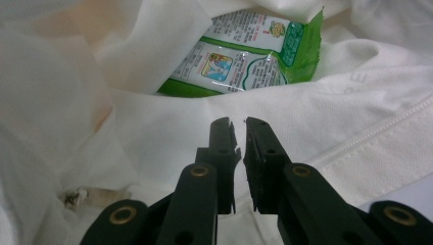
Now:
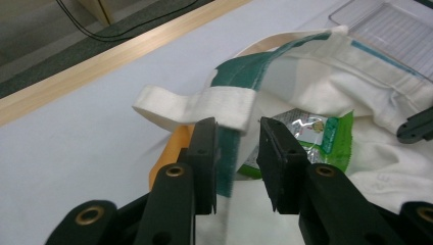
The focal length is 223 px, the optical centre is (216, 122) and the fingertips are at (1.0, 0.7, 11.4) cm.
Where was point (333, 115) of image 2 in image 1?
[298, 18]
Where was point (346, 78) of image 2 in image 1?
out of view
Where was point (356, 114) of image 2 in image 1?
[328, 12]
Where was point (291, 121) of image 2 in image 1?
[242, 25]
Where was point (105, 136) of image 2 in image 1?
out of view
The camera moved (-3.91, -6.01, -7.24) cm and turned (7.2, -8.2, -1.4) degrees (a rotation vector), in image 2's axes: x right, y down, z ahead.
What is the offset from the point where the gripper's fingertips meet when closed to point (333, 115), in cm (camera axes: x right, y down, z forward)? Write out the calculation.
In image 1: (298, 18)
Lens distortion: small
Without the rotation = (298, 18) rotated by (-7.2, 8.2, 1.4) degrees = (334, 47)
Shift in y = 47 - 115 = -68 px
Pixels from centre = 47 - 122 = -75 px
Depth = (focal length * move down - pixels from centre * move ahead) / shift = (223 * (-6.01) - (-75) * (-7.24)) / (-68) = (-1340.23 - 543) / (-68) = -1883.23 / (-68) = 27.7 cm
Right of the camera = (x - centre x) * depth / focal length = (333 - 216) * 27.7 / 223 = 14.5 cm
Down from the camera = (y - centre y) * depth / focal length = (115 - 122) * 27.7 / 223 = -0.9 cm
From the fingertips = (right, down, depth) - fingertips = (14.5, -0.9, 27.7) - (1.0, 0.7, 11.4) = (13.5, -1.6, 16.3) cm
Would the fingertips close on that exact spot? no
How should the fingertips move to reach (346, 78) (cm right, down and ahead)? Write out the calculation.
In image 1: out of view, so can't triangulate
Depth by eye ≈ 25.4 cm
Right of the camera ≈ 15.0 cm
Down from the camera ≈ -5.2 cm
From the fingertips = (right, down, depth) - fingertips = (15.0, -5.2, 25.4) - (1.0, 0.7, 11.4) = (14.0, -5.9, 14.0) cm
Would the fingertips close on that exact spot? no
